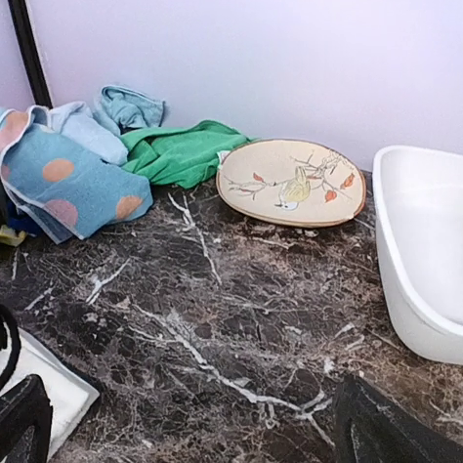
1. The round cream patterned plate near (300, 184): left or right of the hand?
right
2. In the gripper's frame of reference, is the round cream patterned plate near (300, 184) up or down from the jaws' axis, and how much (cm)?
down 4.1 centimetres
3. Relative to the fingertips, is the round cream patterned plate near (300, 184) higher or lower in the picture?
higher
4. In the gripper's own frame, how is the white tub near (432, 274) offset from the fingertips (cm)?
right 26.2 centimetres / down 8.6 centimetres / forward 18.5 centimetres
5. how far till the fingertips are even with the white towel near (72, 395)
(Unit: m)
about 0.099 metres
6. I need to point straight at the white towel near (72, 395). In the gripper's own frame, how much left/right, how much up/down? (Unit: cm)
left 9.9 centimetres / down 14.3 centimetres
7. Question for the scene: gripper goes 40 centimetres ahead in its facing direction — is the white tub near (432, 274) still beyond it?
nope
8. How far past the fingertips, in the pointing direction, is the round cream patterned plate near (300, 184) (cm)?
about 34.5 centimetres
